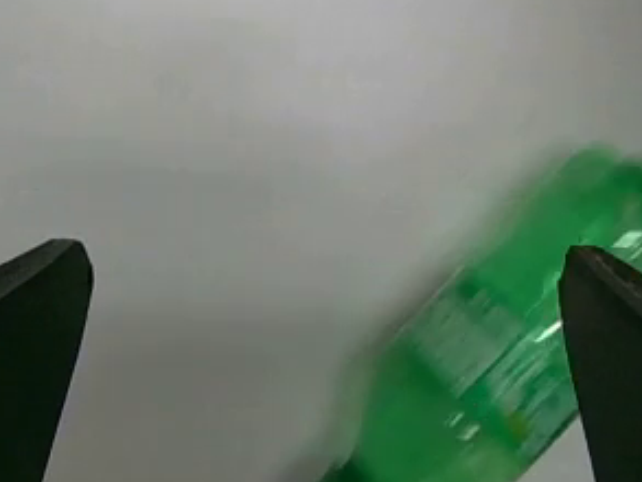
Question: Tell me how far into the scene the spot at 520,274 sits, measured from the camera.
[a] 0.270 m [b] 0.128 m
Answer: [a]

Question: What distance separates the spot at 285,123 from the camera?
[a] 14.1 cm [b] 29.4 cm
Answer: [b]

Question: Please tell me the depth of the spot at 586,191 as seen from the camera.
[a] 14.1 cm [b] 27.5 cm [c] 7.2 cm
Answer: [b]

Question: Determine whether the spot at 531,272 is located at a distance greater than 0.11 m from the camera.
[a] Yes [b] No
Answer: [a]

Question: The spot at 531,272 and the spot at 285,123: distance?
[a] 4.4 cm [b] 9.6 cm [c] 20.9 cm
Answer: [b]

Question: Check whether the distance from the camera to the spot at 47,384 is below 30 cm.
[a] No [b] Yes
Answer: [b]

